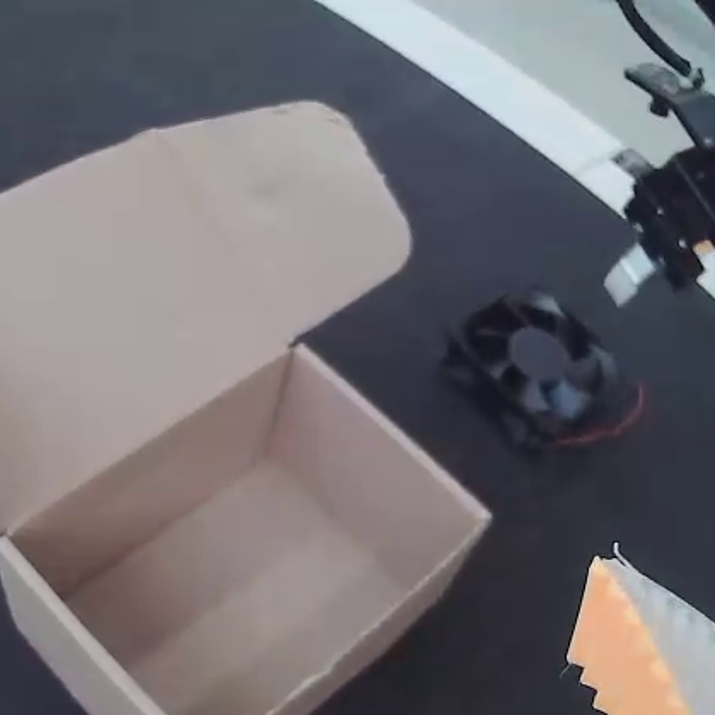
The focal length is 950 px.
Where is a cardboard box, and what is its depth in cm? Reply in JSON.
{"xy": [217, 529], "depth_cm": 48.9}
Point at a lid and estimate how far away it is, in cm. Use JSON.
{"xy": [33, 337], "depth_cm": 39.3}
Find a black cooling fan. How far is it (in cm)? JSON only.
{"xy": [533, 366], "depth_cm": 54.6}
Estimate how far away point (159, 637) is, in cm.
44.8
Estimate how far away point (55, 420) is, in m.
0.391
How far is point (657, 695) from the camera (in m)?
0.098
